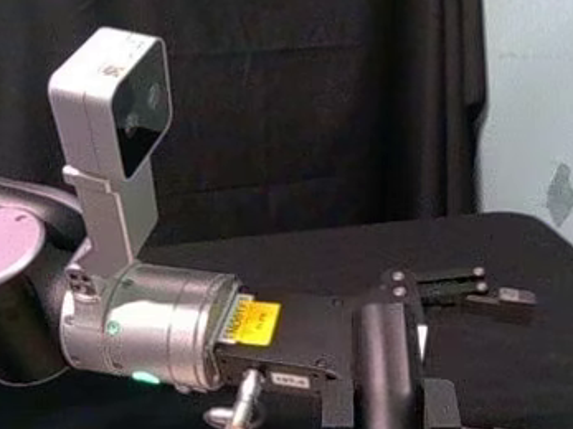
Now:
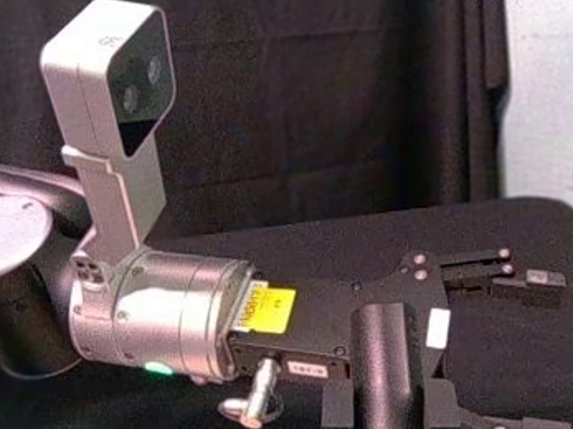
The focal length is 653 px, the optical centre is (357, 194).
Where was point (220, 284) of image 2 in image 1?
[208, 297]
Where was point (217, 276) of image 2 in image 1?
[205, 289]
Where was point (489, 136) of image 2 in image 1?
[466, 151]
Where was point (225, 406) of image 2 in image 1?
[211, 415]
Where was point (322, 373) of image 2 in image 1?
[304, 384]
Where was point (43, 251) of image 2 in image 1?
[36, 263]
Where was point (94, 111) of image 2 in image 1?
[97, 134]
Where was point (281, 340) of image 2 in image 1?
[266, 352]
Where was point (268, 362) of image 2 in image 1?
[253, 372]
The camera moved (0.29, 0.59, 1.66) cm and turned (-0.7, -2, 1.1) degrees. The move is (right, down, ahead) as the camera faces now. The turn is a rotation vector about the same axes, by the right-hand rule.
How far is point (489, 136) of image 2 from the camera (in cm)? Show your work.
Match in image 1: (466, 151)
Lens distortion: small
With the camera's turn undone = (466, 151) rotated by (0.7, 2, -1.1) degrees = (489, 140)
Shift in y = 140 − 136 = 4 px, too small to triangulate
Depth ≈ 94.2 cm
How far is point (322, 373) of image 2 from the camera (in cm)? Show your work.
Match in image 1: (304, 384)
Lens distortion: small
With the camera's turn undone = (304, 384) rotated by (0.7, 2, -1.1) degrees = (331, 376)
Shift in x = 331 − 322 = 9 px, too small to triangulate
Depth ≈ 29.5 cm
